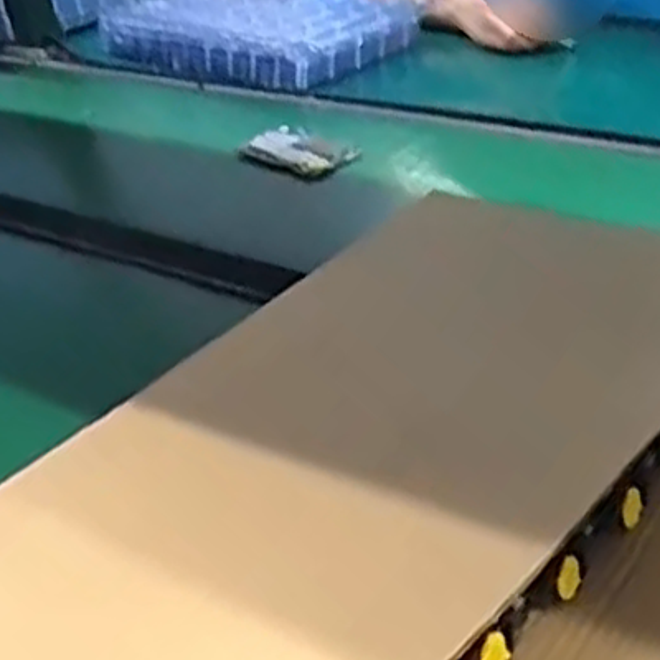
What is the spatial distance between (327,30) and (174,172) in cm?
43.6

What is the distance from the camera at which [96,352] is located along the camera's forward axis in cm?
156.4

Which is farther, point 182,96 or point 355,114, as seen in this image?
point 182,96

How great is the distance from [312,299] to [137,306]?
83.3 centimetres

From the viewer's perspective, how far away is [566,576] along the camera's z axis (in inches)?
19.39

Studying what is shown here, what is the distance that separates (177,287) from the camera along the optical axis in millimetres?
1477

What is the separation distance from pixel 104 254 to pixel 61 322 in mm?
170

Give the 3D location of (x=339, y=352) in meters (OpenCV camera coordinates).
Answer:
(0.006, 0.014, 0.663)

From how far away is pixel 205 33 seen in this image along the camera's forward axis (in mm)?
1197

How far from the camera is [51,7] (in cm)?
136.8

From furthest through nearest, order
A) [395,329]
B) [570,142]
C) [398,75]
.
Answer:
[398,75] → [570,142] → [395,329]

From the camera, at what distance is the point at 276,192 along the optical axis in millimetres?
1450

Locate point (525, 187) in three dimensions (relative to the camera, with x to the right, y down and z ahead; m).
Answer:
(0.204, -0.149, 1.103)

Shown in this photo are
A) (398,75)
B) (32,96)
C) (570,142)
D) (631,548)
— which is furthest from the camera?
(32,96)

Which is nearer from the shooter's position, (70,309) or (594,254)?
(594,254)

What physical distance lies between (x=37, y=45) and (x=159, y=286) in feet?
1.16

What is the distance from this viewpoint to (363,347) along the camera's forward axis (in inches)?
26.78

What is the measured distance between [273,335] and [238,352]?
25 mm

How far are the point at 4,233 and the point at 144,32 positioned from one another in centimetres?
30.4

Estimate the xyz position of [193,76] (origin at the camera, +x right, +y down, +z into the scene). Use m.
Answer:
(-0.159, -0.297, 1.257)

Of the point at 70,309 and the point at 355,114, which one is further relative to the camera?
the point at 70,309

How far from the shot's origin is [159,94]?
1.29 m

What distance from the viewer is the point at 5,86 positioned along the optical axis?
55.05 inches
